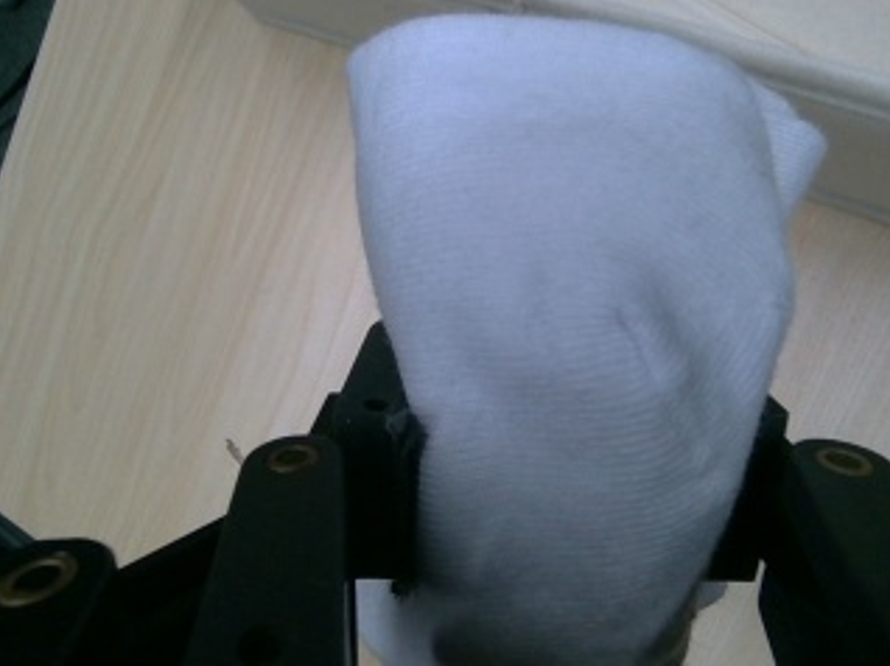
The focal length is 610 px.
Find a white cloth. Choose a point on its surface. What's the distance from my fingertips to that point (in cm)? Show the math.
Where the fingertips would meet: pixel (533, 365), depth: about 11.2 cm
White cloth: pixel (589, 166), depth: about 7.6 cm
Forward = object depth - fingertip depth = 7.6 - 11.2 = -3.6 cm
Right of the fingertips: about 0.4 cm
Down from the fingertips: about -2.7 cm
Distance = sqrt(forward^2 + right^2 + down^2) = sqrt((-3.6)^2 + 0.4^2 + (-2.7)^2) = 4.5 cm
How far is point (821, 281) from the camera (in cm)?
23.7
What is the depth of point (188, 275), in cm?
32.4
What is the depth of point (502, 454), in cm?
7.3
